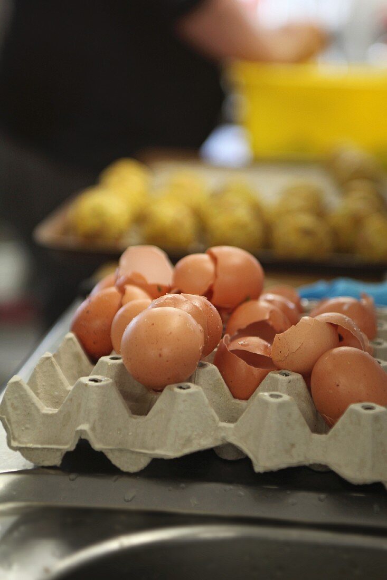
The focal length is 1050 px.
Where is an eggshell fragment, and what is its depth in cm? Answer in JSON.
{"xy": [162, 347], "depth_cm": 54.0}
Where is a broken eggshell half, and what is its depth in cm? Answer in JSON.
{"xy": [241, 368], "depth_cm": 58.6}
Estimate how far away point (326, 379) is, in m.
0.55
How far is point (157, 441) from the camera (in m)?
0.55
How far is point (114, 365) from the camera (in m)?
0.58
